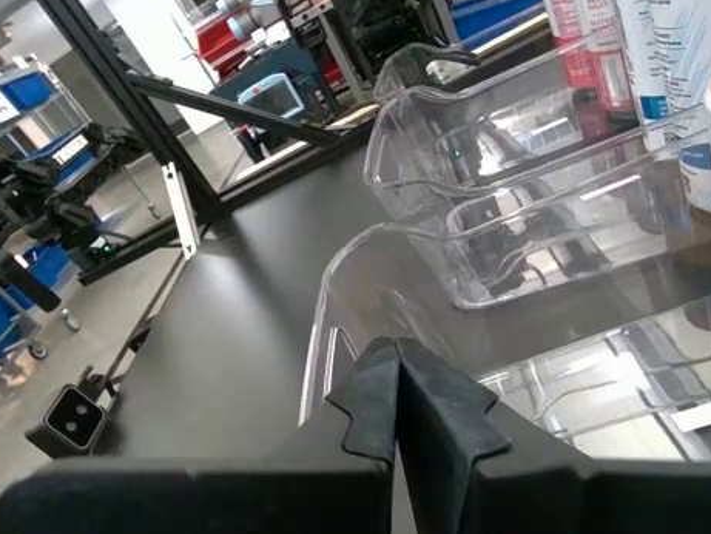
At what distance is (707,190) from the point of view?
26.7 cm

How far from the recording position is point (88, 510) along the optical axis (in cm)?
3.5

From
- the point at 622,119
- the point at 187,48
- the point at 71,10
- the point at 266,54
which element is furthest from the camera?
the point at 187,48

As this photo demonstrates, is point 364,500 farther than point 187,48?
No

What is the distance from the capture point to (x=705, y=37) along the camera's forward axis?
0.22 metres

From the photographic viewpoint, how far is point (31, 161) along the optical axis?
0.77 m

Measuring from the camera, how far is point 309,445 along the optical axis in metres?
0.06

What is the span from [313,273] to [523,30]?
500 millimetres

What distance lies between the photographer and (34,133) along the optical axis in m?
3.95

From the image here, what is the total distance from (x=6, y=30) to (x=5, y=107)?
0.76m

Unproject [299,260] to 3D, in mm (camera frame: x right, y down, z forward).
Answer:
(-56, -7, 500)

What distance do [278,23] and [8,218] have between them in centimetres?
232.6

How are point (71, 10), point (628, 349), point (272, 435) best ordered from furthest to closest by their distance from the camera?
point (71, 10) → point (272, 435) → point (628, 349)

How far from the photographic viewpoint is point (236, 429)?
0.34 meters

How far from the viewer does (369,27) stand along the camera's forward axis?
62.8 cm

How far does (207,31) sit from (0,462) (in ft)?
9.46

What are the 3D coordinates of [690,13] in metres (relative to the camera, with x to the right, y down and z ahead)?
(0.147, -0.112, 0.221)

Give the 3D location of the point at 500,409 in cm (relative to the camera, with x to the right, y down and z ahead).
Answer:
(2.1, 2.1, 7.2)

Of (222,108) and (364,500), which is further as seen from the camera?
(222,108)

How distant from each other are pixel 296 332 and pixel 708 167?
28.7 cm

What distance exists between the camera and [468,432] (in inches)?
2.55

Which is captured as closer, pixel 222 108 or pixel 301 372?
pixel 301 372

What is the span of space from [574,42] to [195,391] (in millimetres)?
440
